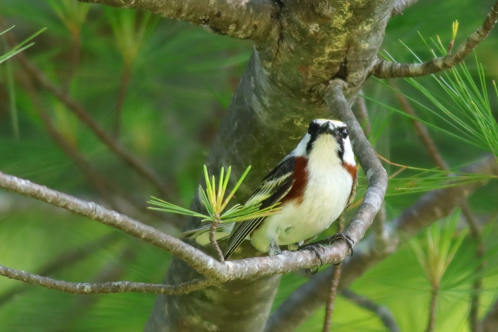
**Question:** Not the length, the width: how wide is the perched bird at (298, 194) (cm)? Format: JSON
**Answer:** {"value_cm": 5.4}

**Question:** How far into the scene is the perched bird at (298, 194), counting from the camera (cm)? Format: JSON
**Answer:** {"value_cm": 42.9}

